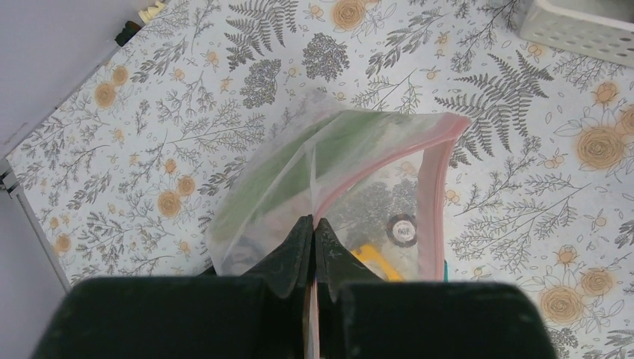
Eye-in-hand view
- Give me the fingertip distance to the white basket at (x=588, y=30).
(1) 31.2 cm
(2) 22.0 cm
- 1
